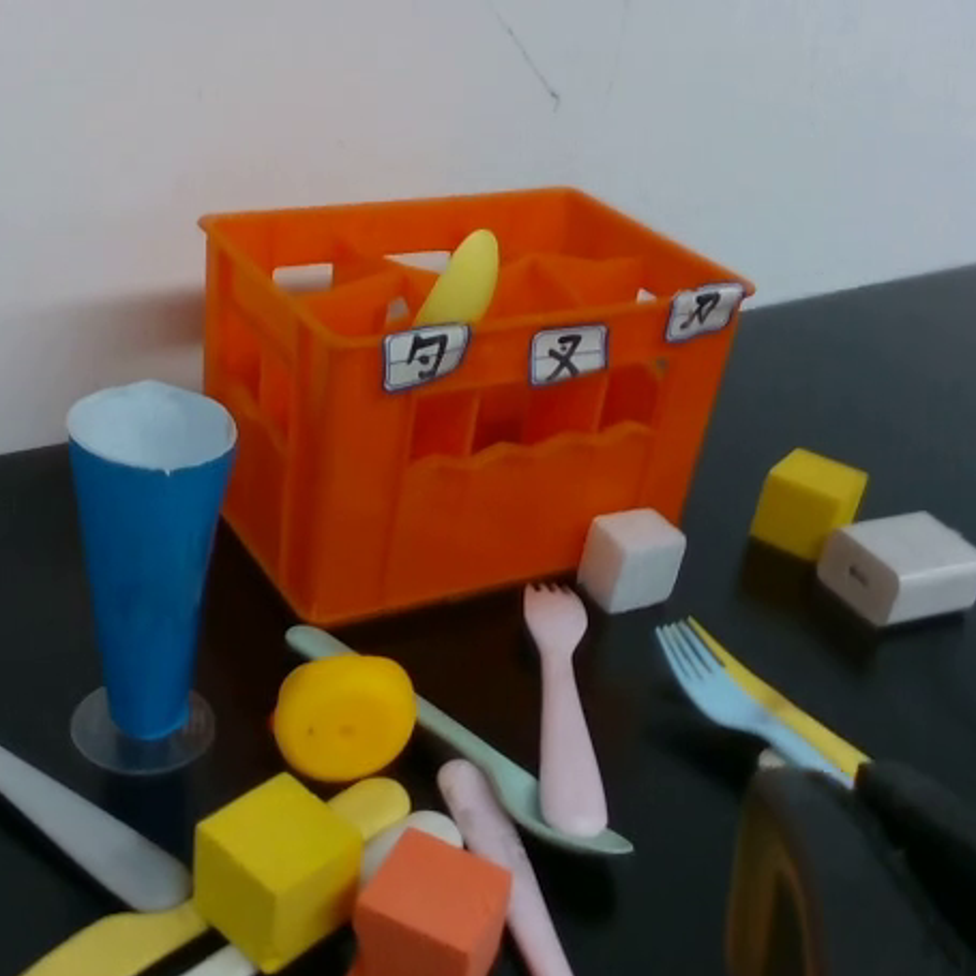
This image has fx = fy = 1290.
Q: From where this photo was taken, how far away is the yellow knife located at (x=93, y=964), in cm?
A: Around 38.0 cm
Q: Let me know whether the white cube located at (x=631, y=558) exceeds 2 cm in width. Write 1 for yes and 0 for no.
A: 1
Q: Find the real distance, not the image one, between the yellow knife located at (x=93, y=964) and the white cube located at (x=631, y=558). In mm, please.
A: Around 285 mm
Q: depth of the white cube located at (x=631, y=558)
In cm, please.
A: Around 55.2 cm
